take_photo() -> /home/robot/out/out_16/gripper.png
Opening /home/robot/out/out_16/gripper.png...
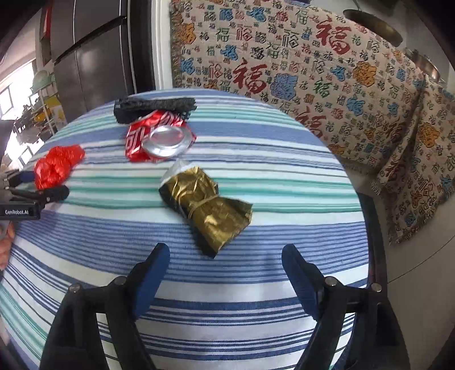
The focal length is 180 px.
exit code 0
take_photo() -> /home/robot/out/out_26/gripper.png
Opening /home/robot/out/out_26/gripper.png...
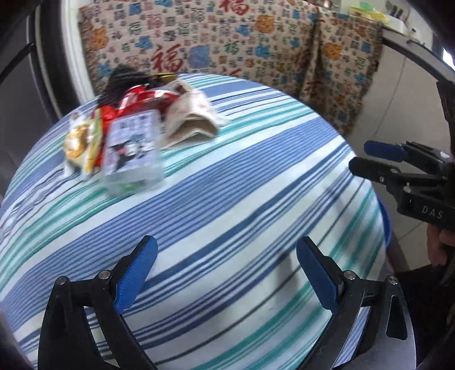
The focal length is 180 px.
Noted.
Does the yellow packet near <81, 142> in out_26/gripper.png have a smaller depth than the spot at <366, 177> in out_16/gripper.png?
Yes

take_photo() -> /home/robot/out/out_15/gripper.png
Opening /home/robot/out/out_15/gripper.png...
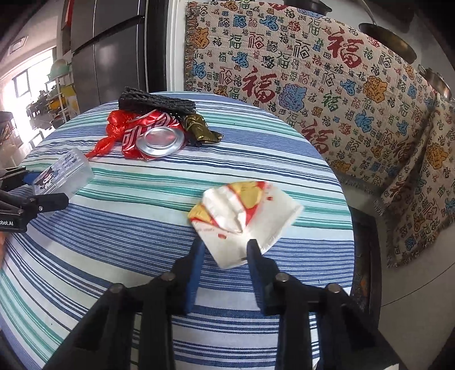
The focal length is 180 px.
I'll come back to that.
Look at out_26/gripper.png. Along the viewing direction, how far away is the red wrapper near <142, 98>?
~7.4 inches

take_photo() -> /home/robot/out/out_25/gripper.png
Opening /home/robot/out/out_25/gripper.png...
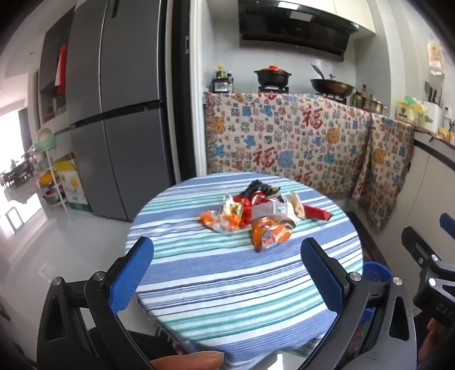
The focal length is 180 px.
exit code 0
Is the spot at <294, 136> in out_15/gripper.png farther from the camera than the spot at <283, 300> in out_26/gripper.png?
Yes

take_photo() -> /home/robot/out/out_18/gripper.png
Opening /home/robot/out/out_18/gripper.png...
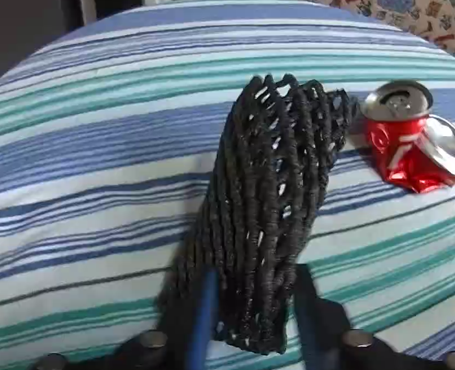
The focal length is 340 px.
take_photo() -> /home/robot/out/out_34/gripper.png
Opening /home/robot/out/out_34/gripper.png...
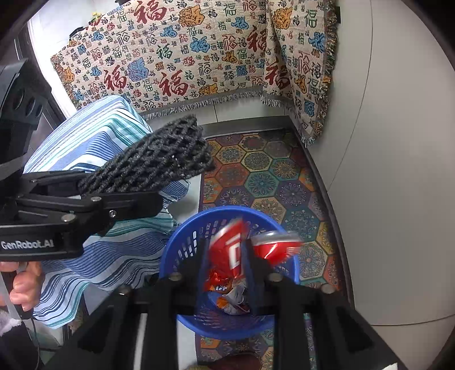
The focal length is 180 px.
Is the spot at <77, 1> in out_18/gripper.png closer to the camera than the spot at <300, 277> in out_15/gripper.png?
No

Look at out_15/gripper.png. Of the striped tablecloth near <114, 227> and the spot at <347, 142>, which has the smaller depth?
The striped tablecloth near <114, 227>

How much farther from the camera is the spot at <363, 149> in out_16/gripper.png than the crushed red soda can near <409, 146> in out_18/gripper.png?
12.7 inches

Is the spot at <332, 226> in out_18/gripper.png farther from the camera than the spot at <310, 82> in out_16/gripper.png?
No

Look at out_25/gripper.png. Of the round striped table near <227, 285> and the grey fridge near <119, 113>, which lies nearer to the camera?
The round striped table

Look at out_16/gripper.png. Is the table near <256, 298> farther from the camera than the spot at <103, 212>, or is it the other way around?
The spot at <103, 212>

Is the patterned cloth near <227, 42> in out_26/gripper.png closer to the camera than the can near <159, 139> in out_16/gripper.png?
No

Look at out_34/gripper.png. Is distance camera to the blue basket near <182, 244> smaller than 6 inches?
No

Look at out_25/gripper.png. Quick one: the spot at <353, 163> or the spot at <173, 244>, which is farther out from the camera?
The spot at <353, 163>

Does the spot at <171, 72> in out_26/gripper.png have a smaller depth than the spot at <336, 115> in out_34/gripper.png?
No

